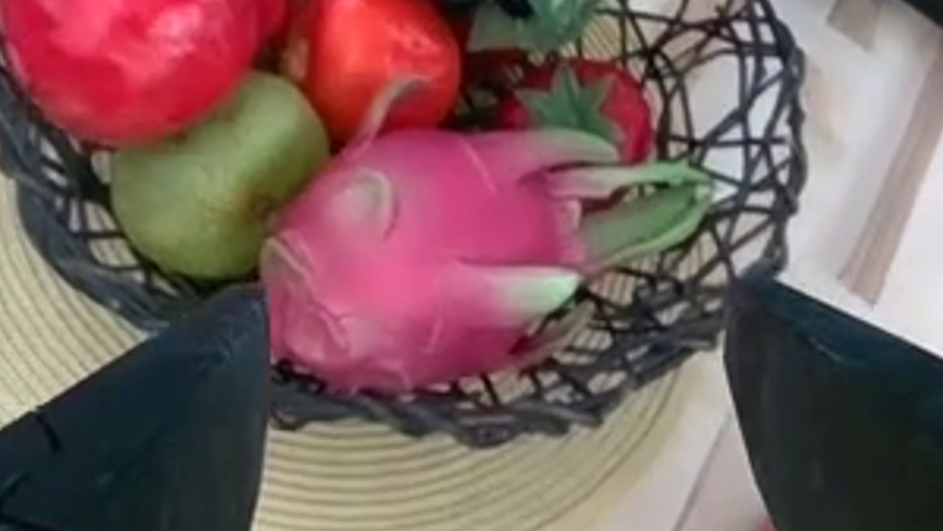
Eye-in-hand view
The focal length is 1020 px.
The dragon fruit — how wide is it in reality, in meters?
0.08 m
